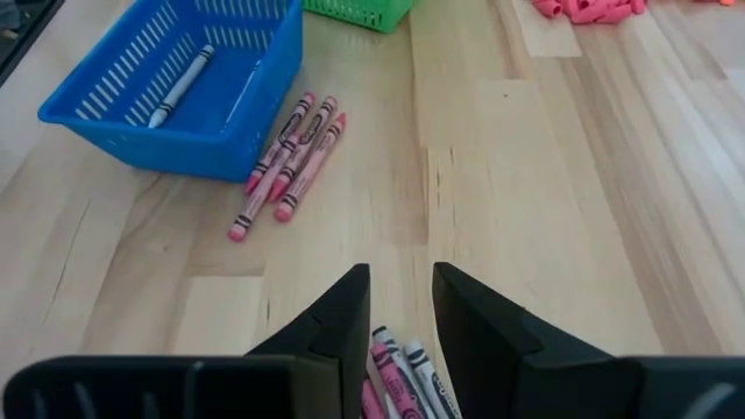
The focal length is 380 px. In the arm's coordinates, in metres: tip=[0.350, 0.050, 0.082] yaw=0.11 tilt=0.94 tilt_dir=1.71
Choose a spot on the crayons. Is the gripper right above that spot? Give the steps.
Crayons: at (285, 162)
Spot straight below the gripper: (399, 349)
Offset right in the image ≈ -0.069 m
Offset up in the image ≈ 0.114 m
Image right, in the arm's axes = (cos(yaw), sin(yaw)) = (cos(0.11), sin(0.11)) = (0.994, 0.110)
Image up, in the arm's axes = (-sin(yaw), cos(yaw)) = (-0.110, 0.994)
Move = offset right × image right + offset up × image up = -0.069 × (0.994, 0.110) + 0.114 × (-0.110, 0.994) = (-0.081, 0.106) m
Goal = tip + move = (0.350, 0.050) + (-0.081, 0.106) = (0.269, 0.156) m
Distance to move = √((-0.081)² + 0.106²) = 0.133 m
Lined up (within 0.02 m)? 0.133 ≥ 0.02, so no
